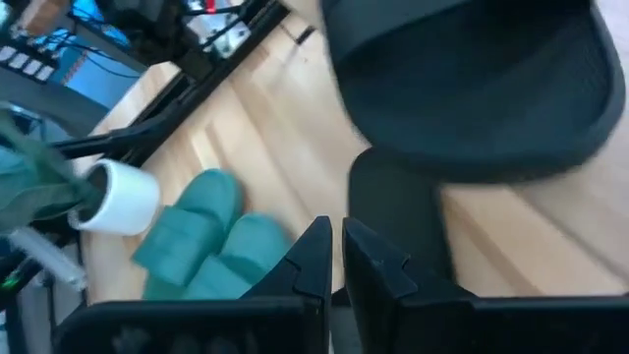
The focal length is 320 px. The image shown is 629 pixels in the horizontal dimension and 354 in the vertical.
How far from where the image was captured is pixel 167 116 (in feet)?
1.582

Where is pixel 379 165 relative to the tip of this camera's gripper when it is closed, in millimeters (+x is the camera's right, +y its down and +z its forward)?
(48, -29, 168)

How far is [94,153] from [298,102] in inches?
12.04

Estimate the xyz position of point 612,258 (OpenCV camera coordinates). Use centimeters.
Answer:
(20.6, 5.5, 21.7)

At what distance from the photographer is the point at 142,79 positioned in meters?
0.598

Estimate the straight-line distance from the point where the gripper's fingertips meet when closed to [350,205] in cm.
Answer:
17.0

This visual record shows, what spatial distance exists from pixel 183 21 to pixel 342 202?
31.6 centimetres

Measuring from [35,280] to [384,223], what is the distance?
2.186 ft

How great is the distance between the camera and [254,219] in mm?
341

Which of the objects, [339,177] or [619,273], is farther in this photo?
[339,177]

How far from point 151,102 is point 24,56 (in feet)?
3.818

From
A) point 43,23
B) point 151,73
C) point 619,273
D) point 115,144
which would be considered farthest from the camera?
point 43,23

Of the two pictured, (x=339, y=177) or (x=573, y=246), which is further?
(x=339, y=177)

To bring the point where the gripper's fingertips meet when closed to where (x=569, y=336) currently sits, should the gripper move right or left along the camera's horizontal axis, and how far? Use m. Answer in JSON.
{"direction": "right", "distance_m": 0.019}

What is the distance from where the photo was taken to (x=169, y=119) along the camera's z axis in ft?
1.593

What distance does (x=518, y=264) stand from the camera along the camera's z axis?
24.1 centimetres

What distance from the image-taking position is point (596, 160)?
238 millimetres

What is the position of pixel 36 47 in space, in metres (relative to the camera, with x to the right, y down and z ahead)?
(-1.082, -0.511, 1.244)

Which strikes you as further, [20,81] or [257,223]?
[20,81]

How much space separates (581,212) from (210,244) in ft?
1.088

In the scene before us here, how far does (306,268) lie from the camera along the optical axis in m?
0.069

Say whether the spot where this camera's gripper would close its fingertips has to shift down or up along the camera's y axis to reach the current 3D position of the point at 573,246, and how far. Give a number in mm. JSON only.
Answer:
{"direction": "down", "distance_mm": 31}

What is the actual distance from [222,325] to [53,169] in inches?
17.43

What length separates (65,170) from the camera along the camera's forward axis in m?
0.382

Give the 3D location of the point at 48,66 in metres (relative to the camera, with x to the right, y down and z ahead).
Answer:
(-1.082, -0.457, 1.298)

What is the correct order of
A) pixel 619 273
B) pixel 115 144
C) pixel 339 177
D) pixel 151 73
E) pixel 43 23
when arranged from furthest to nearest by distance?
pixel 43 23
pixel 151 73
pixel 115 144
pixel 339 177
pixel 619 273

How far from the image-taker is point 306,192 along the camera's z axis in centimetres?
35.1
